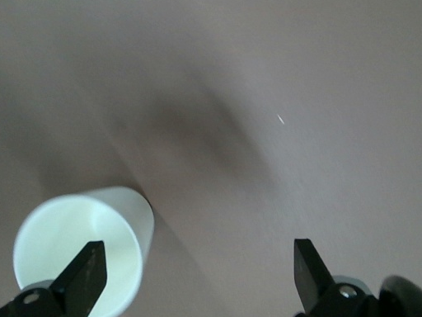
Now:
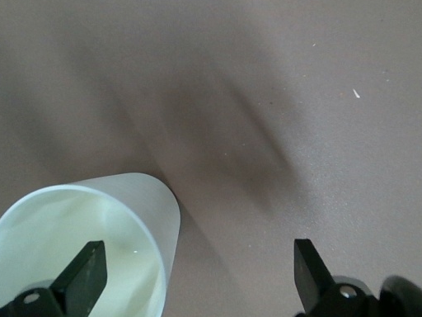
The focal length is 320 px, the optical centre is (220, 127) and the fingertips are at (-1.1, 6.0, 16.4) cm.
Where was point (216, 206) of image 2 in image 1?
[186, 208]
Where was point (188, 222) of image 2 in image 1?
[161, 223]
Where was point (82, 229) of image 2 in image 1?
[76, 233]
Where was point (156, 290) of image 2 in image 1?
[132, 279]
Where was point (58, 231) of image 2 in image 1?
[59, 236]
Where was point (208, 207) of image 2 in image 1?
[178, 209]
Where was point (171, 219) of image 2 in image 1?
[148, 222]
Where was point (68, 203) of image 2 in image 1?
[67, 211]
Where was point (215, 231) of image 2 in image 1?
[185, 230]
